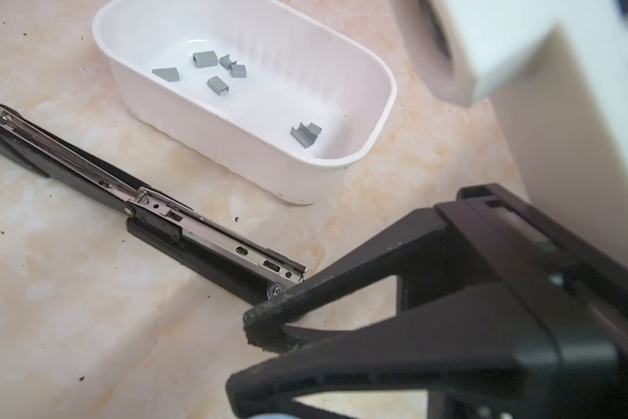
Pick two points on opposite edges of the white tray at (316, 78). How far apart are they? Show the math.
Physical size ≈ 16.5 cm
Edge pixels: (195, 149), (277, 1)
Size in the image = √((277 − 195)² + (149 − 1)²) = 169 px
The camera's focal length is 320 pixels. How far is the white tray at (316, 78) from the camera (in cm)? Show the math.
Distance = focal length × physical size ÷ size in the image = 320 × 16.5 ÷ 169 = 31.2 cm
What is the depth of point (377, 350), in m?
0.079
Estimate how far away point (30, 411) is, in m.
0.193
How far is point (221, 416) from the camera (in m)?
0.209
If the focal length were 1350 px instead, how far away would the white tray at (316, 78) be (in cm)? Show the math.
Distance = focal length × physical size ÷ size in the image = 1350 × 16.5 ÷ 169 = 131.8 cm
